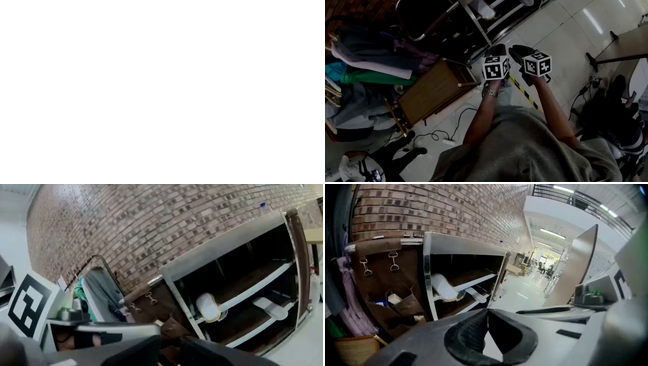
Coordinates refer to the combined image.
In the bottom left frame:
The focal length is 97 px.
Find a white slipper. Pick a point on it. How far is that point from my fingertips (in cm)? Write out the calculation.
Where the fingertips would meet: at (166, 333), depth ~ 10.7 cm
White slipper: at (209, 306), depth ~ 49.8 cm
Forward = object depth - fingertip depth = 49.8 - 10.7 = 39.1 cm
Right of the fingertips ~ 20.6 cm
Down from the fingertips ~ 5.0 cm
Total distance = sqrt(forward**2 + right**2 + down**2) = sqrt(39.1**2 + 20.6**2 + 5.0**2) = 44.5 cm
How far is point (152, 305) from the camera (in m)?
0.49
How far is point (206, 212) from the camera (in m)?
0.79
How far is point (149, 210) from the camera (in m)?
0.81
